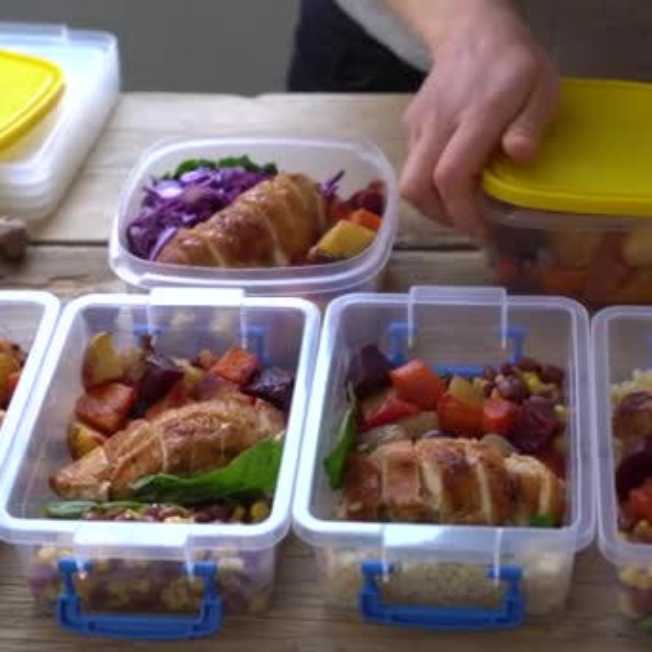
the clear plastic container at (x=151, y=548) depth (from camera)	99.0 centimeters
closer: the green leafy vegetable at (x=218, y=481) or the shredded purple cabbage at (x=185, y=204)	the green leafy vegetable
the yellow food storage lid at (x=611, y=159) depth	116.8 centimeters
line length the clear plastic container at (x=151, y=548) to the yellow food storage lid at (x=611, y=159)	35.6 centimeters
